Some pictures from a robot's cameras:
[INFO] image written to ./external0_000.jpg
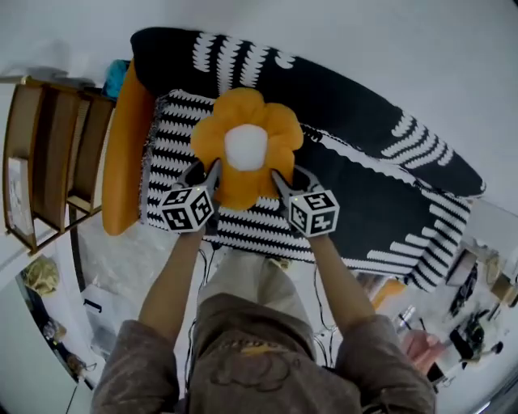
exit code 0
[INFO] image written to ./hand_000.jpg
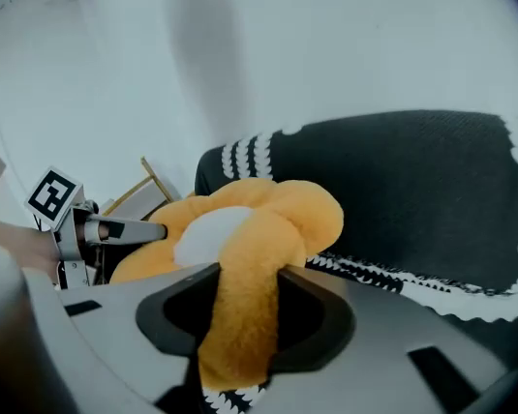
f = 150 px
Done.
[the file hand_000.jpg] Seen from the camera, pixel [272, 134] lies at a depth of 291mm.
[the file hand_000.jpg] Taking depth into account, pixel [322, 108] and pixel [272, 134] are 115mm apart.
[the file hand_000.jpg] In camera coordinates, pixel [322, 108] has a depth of 216mm.
